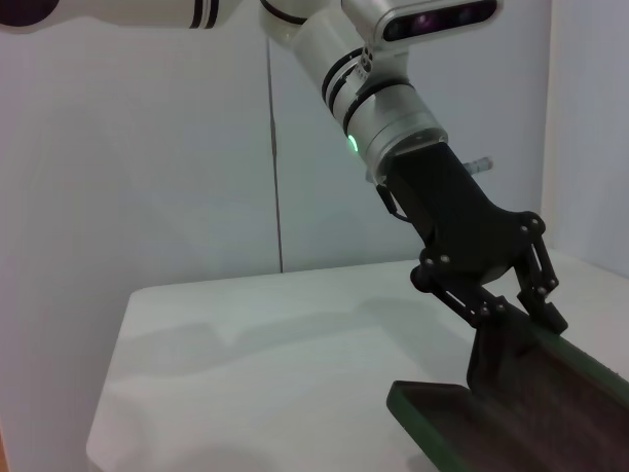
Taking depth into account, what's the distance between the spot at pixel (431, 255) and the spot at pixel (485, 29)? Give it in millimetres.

542 millimetres

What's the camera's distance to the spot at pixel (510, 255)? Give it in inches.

14.6 inches

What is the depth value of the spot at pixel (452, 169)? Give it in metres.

0.406 metres

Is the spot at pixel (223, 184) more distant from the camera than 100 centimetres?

no

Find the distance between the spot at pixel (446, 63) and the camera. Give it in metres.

0.818 metres

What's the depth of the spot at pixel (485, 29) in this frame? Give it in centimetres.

81.3 centimetres

